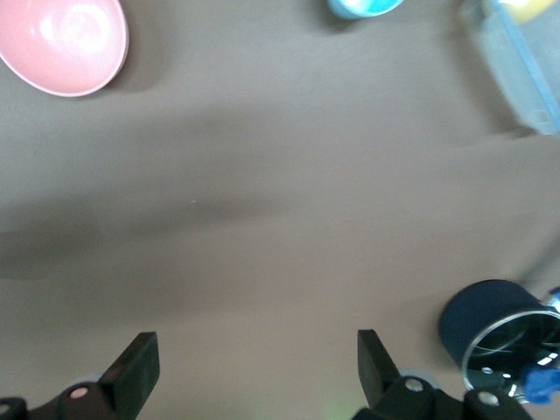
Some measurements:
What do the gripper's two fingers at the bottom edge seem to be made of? Black plastic or metal
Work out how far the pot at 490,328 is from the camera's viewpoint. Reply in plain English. 0.457 m or so.
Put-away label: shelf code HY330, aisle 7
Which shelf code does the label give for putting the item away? HY330
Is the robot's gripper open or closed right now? Open
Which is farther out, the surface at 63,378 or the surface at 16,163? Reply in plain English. That would be the surface at 63,378.
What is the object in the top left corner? A pink bowl
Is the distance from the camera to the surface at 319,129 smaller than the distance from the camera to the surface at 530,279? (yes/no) yes
